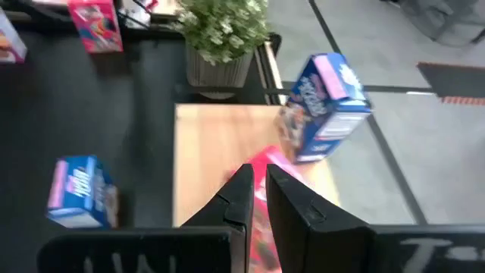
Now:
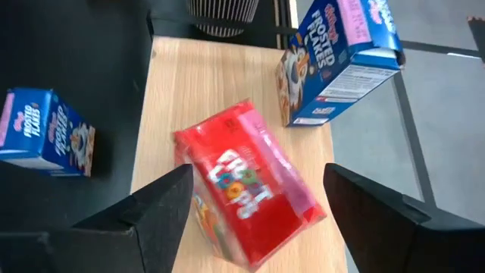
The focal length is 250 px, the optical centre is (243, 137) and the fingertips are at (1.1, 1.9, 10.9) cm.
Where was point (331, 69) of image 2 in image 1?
[324, 116]
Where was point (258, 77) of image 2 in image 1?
[262, 129]
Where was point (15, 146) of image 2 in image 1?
[69, 205]
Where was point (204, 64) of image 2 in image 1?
[220, 123]
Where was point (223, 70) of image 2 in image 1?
[234, 126]
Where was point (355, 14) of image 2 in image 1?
[333, 79]
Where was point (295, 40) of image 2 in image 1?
[290, 98]
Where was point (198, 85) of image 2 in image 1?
[217, 140]
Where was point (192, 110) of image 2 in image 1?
[215, 160]
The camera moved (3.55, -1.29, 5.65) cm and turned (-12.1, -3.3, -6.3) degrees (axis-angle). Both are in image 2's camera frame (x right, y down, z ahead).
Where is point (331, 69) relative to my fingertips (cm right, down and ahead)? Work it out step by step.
In image 1: (324, 116)
Lens distortion: small, but the point shifts too little to triangulate reliably
Depth: about 17.3 cm
Right of the camera = (x - centre x) * depth / focal length = (331 - 243) * 17.3 / 250 = 6.1 cm
Down from the camera = (y - centre y) * depth / focal length = (69 - 137) * 17.3 / 250 = -4.7 cm
From the fingertips = (right, down, depth) - fingertips = (6.1, -4.7, 17.3) - (1.1, 1.9, 10.9) = (5.0, -6.6, 6.4) cm
Between the fingers? no
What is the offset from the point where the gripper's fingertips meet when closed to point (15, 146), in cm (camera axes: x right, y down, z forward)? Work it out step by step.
In image 1: (69, 205)
Lens distortion: small
Corrected for the turn = (69, 205) rotated by (12.1, 3.3, 6.3) degrees = (90, 132)
Shift in x = 90 - 15 = 75 px
Pixels from centre = 90 - 243 = -153 px
Depth = (focal length * move right - pixels from centre * move ahead) / shift = (250 * 3.55 - (-153) * 5.65) / 75 = (887.5 - (-864.45)) / 75 = 1751.95 / 75 = 23.4 cm
Right of the camera: about -21.6 cm
Down from the camera: about 0.8 cm
From the fingertips = (right, down, depth) - fingertips = (-21.6, 0.8, 23.4) - (1.1, 1.9, 10.9) = (-22.7, -1.1, 12.5) cm
Between the fingers? no
